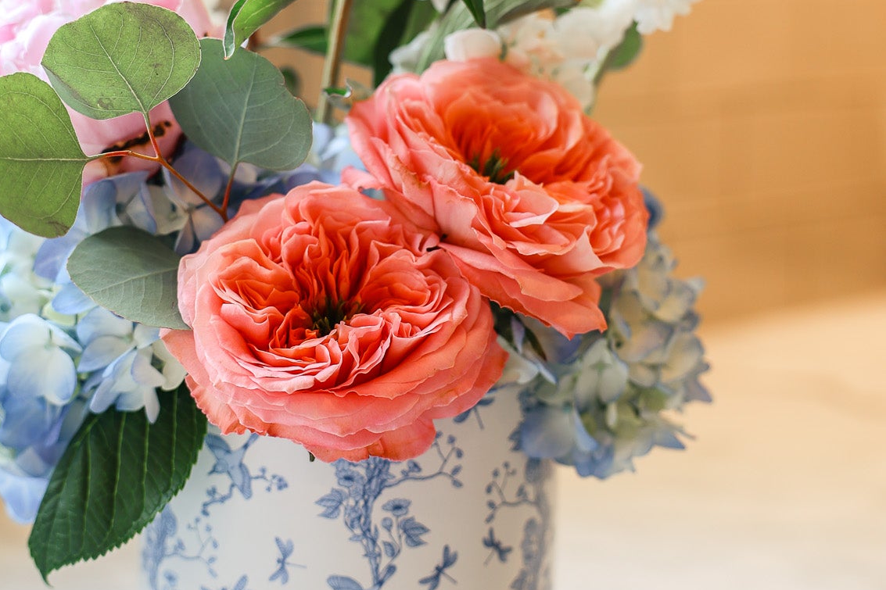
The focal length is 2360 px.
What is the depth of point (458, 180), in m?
0.85
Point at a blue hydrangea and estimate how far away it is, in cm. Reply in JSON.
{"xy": [49, 330], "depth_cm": 88.9}
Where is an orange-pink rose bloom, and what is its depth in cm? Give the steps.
Location: (332, 327)
Edge pixels: (179, 285), (499, 371)
Apparent size = sqrt((499 - 179)^2 + (371 - 285)^2) = 331 px
Physical size ≈ 11.7 cm
Distance from the camera = focal length * physical size / apparent size = 2360 * 11.7 / 331 = 83.4 cm
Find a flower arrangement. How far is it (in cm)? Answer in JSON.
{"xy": [416, 112], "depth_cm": 87.0}
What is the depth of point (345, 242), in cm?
85.5
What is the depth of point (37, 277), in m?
0.91
